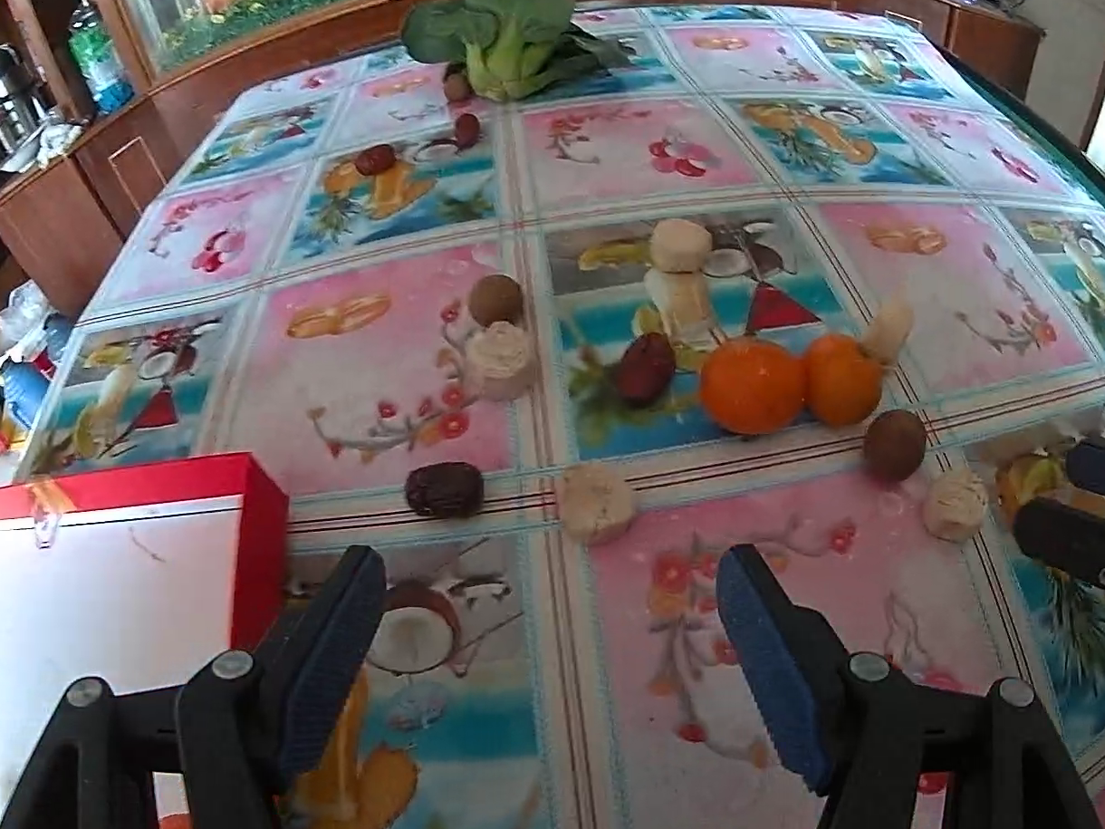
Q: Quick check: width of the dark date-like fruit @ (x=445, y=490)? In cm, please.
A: 2.6
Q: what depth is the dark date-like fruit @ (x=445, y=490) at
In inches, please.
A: 6.8
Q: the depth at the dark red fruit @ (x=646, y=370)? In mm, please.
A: 188
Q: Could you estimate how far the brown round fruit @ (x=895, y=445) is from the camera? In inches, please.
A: 6.1
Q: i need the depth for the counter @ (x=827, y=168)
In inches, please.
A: 10.9
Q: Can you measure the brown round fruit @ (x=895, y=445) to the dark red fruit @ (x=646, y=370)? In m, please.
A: 0.089
